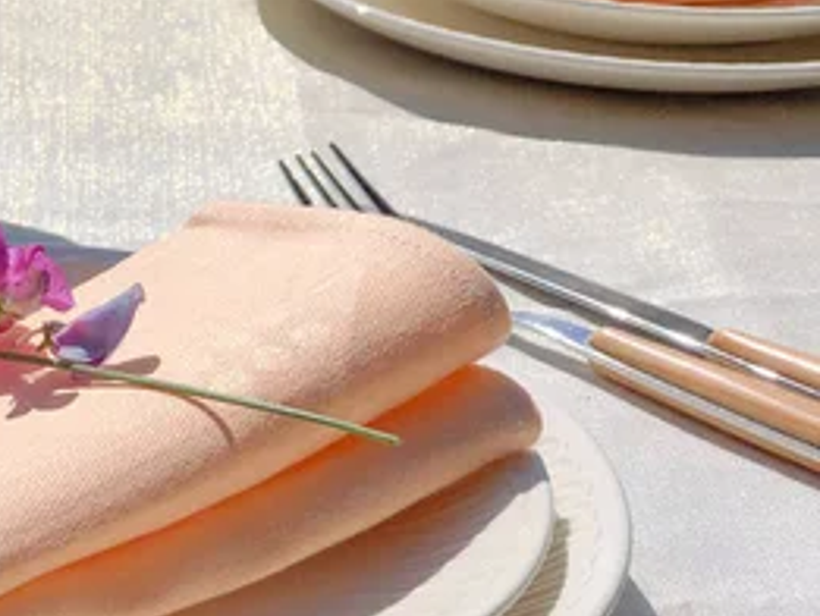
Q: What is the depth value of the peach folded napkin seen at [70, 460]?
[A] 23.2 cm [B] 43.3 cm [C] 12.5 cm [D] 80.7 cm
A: D
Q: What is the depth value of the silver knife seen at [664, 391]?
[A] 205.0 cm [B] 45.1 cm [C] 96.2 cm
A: C
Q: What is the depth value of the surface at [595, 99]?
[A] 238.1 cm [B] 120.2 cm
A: B
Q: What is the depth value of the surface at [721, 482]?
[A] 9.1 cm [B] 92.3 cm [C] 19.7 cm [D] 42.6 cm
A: B
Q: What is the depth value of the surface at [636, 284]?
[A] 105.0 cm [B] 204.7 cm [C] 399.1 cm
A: A
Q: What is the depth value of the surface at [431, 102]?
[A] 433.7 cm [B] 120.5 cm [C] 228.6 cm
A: B
